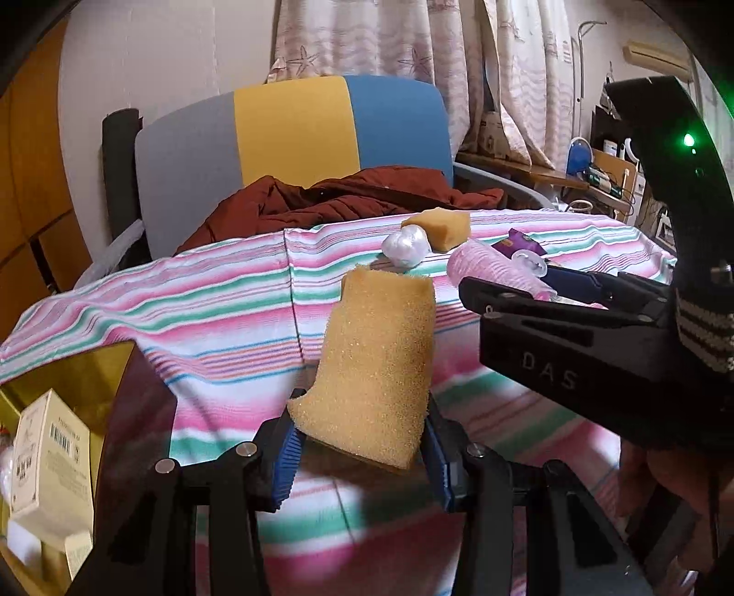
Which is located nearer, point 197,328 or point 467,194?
point 197,328

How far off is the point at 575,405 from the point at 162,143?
1060mm

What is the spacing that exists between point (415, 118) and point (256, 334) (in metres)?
0.965

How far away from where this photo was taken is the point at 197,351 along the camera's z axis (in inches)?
7.28

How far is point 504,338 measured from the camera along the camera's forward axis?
8.7 centimetres

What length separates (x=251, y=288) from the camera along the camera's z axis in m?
0.249

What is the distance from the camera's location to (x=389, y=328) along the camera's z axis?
0.343ft

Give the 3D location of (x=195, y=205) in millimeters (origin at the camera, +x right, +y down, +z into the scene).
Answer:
(-515, -360, 718)

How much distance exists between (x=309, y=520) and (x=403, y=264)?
0.213 metres

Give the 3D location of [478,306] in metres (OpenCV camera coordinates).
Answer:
(0.060, -0.007, 0.135)

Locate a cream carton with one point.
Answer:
[51,449]

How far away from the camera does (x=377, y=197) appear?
48.8 cm

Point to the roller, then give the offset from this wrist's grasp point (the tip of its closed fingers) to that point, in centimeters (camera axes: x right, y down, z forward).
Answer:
[496,271], offset (7.9, -6.3, 1.7)

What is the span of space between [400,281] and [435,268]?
0.165 metres

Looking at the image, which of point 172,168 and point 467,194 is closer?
point 467,194

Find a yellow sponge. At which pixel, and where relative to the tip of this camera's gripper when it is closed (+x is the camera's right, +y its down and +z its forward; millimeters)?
(376, 367), offset (6, -18, -32)

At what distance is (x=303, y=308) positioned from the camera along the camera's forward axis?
0.222 m

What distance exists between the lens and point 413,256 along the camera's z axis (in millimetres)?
238

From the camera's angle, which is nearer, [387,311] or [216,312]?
[387,311]

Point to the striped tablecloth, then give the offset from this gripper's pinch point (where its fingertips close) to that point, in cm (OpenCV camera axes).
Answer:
(220, 321), offset (-11.4, -3.4, 8.2)

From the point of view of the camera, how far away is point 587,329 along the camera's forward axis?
0.217 feet
